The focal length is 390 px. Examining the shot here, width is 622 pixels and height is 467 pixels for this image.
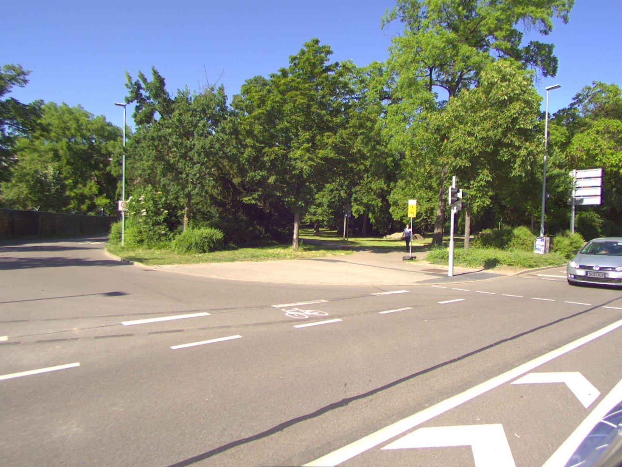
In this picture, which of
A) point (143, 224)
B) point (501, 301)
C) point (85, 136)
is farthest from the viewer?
point (85, 136)

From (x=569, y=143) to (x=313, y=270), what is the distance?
2207 centimetres

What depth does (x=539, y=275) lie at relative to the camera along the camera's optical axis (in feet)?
46.9

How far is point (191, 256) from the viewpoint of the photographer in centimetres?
1829

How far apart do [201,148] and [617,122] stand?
2834 cm

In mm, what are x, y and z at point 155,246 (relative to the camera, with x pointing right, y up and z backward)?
(-8822, -704, -21684)

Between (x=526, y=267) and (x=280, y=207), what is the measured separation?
17328mm

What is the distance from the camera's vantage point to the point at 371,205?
2004 inches

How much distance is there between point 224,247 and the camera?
21.6 meters

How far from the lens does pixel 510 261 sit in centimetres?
1678

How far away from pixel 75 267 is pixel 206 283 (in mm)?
6327

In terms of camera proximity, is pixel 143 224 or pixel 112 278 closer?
pixel 112 278

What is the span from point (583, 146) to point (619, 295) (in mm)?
20541

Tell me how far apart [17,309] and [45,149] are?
5631 cm

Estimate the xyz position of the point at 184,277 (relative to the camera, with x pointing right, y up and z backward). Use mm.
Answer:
(-3969, -1321, -12047)

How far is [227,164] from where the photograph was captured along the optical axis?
2275 cm

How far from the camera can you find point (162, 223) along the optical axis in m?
23.2

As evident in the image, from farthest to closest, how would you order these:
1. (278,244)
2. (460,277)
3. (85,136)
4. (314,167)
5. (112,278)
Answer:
(85,136) > (278,244) > (314,167) > (460,277) > (112,278)

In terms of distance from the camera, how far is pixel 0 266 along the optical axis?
43.3ft

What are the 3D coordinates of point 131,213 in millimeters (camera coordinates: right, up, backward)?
(-10940, 1160, -23297)

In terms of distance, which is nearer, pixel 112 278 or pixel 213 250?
pixel 112 278

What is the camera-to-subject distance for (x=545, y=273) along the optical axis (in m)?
15.0

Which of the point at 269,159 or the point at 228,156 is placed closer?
the point at 269,159
